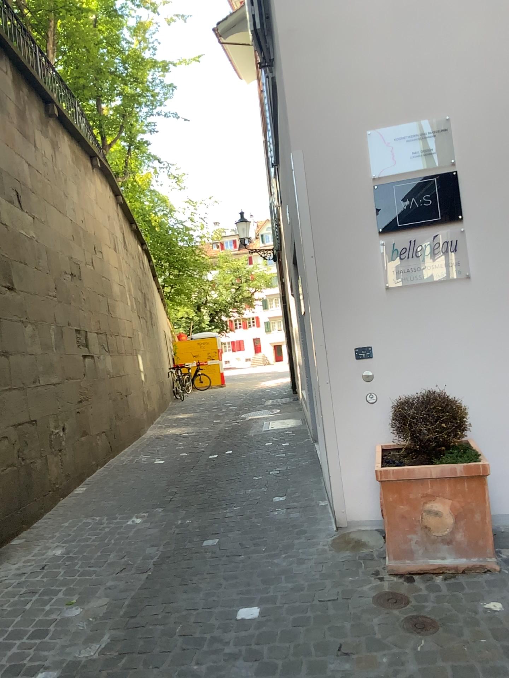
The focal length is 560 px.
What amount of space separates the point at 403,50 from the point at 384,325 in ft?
5.72

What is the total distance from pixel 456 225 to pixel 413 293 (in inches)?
19.2

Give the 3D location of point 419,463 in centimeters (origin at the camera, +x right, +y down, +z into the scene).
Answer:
(88, 69, 304)

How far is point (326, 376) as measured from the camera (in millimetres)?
3680

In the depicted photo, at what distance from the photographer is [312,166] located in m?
3.67

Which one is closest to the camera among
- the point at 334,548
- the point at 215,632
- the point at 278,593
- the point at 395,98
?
the point at 215,632

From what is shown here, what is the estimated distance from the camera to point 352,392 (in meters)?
3.60

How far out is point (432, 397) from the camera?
3037mm

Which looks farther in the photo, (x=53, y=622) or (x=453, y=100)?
(x=453, y=100)

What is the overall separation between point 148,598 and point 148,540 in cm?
92

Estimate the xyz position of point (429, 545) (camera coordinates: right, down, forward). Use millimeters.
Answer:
(899, 1079, 2902)

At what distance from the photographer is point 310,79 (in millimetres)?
3674

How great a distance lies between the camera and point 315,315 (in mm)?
3717

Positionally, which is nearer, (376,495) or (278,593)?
(278,593)

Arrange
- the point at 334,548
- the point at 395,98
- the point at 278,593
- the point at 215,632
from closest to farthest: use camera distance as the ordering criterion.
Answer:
the point at 215,632
the point at 278,593
the point at 334,548
the point at 395,98

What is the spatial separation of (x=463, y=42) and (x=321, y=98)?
36.2 inches

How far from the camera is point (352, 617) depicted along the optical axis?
254 cm

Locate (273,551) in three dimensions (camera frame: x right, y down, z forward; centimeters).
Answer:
(11, 130, 341)

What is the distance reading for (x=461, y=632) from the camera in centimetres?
231

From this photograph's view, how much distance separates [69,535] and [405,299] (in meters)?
3.01

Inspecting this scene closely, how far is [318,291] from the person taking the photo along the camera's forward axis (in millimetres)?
3654

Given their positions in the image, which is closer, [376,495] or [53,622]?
[53,622]

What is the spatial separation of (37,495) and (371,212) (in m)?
3.57
